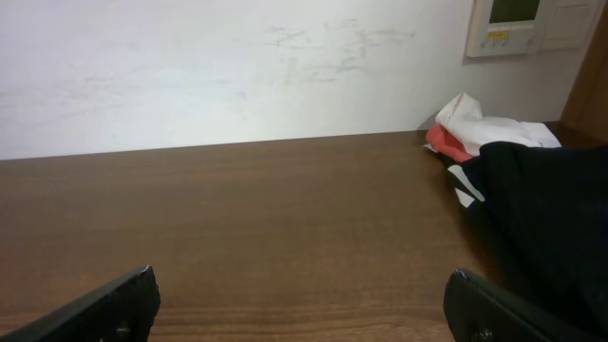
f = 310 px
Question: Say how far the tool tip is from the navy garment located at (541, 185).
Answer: The gap from the gripper tips to the navy garment located at (541, 185) is around 0.377m.

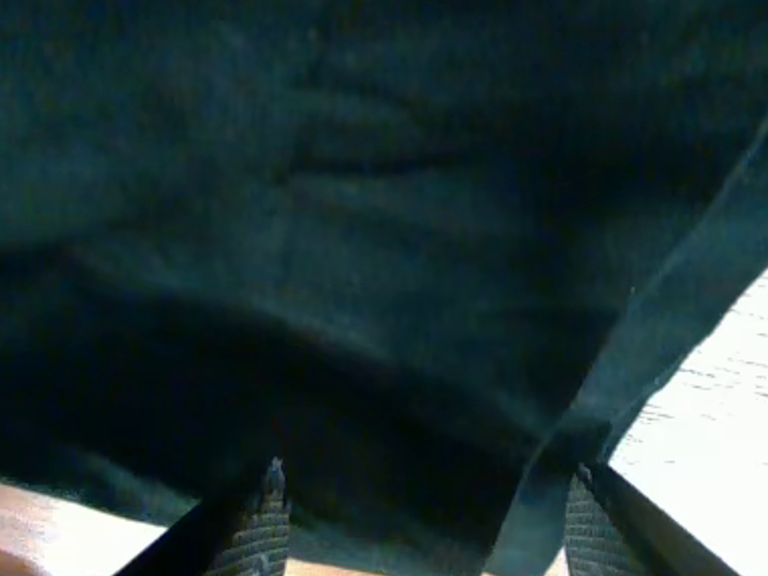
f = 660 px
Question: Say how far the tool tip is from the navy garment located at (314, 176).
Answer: The gap from the gripper tips to the navy garment located at (314, 176) is around 0.052m.

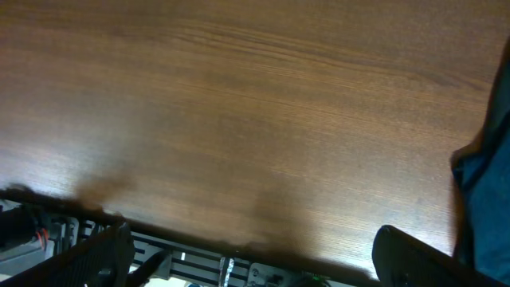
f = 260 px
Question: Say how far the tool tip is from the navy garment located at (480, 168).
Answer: The gap from the gripper tips to the navy garment located at (480, 168) is around 0.411m.

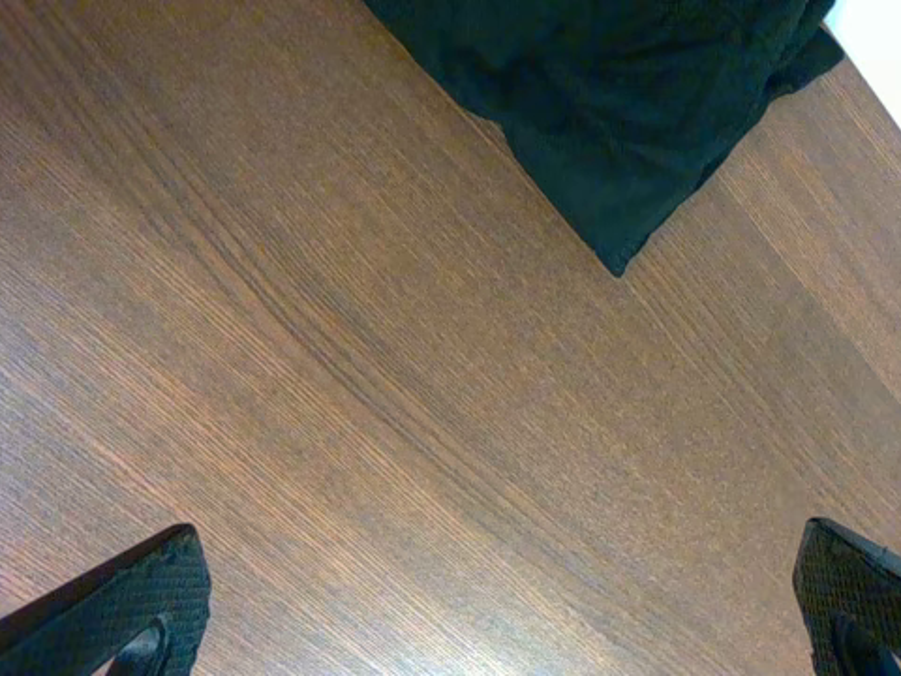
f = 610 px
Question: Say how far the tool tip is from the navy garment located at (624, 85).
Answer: The gap from the gripper tips to the navy garment located at (624, 85) is around 0.317m.

